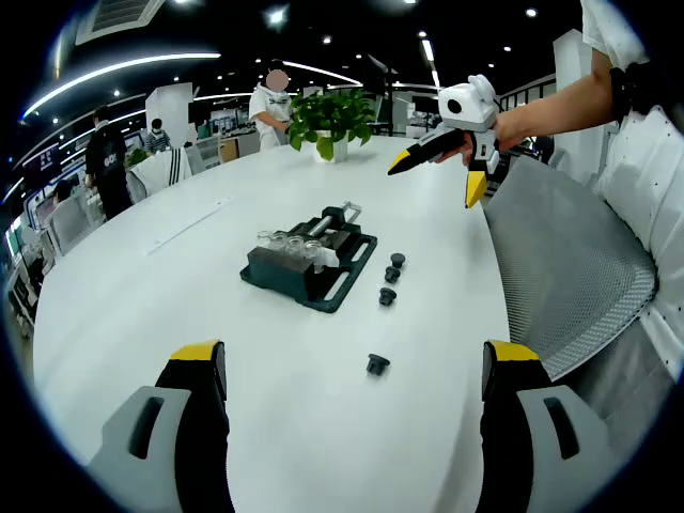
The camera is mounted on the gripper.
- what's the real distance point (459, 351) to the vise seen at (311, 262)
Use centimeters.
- I'd say 16.5 cm.
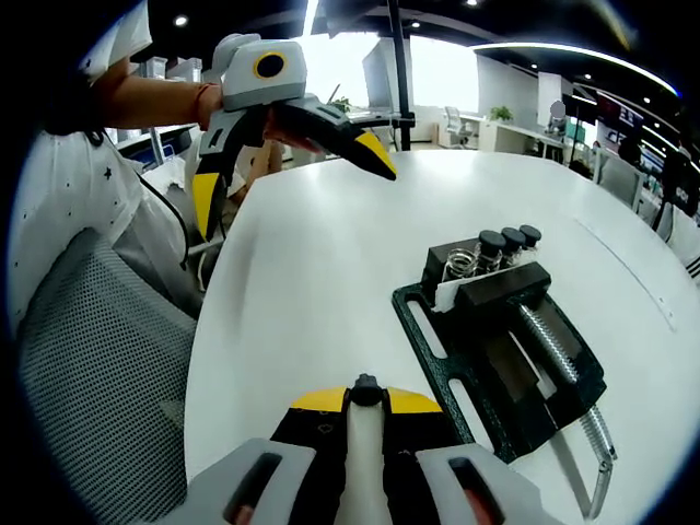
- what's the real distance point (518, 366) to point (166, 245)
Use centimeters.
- I'd say 39.5 cm.
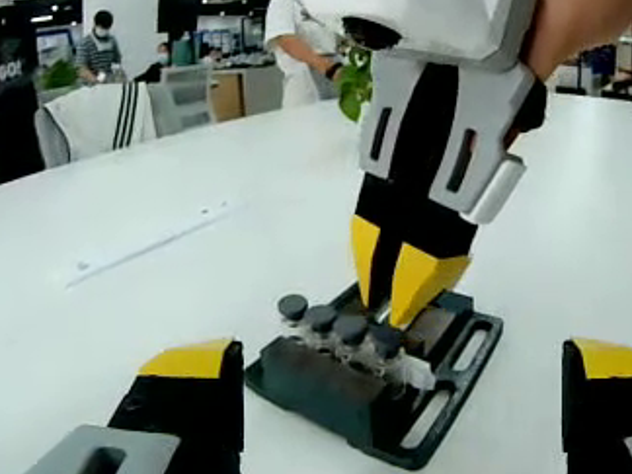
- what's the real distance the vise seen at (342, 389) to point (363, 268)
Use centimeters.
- I'd say 6.7 cm.
